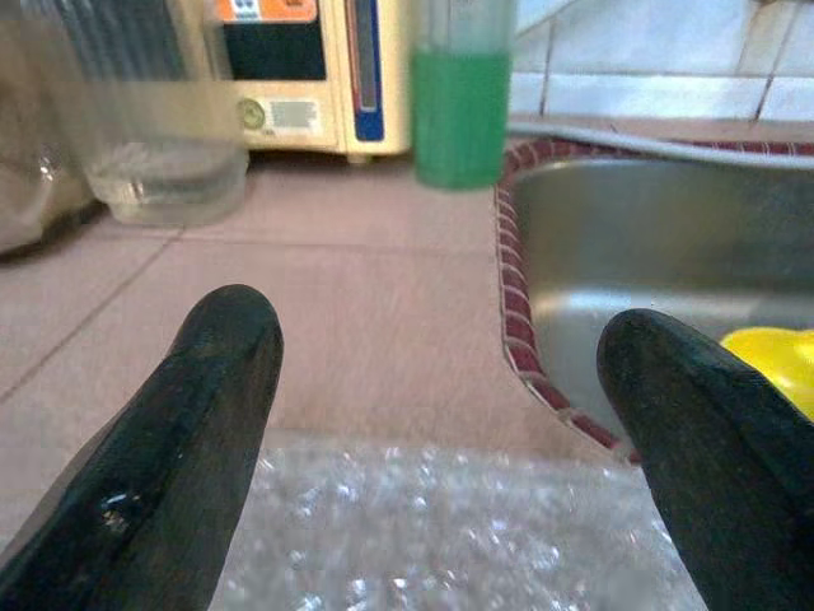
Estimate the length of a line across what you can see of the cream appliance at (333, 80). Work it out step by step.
Actual span ≈ 10.7 cm
Opposite edges: (235, 80), (408, 80)
Apparent span = 408 − 235 = 173 px
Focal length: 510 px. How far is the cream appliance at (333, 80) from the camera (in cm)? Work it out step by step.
Distance = focal length × actual span / apparent span = 510 × 10.7 / 173 = 31.5 cm
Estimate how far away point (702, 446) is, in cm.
7.4
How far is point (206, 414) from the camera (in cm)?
6.7
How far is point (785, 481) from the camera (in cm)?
6.0
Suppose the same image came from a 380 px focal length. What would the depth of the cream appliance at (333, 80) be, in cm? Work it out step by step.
Distance = focal length × actual span / apparent span = 380 × 10.7 / 173 = 23.5 cm
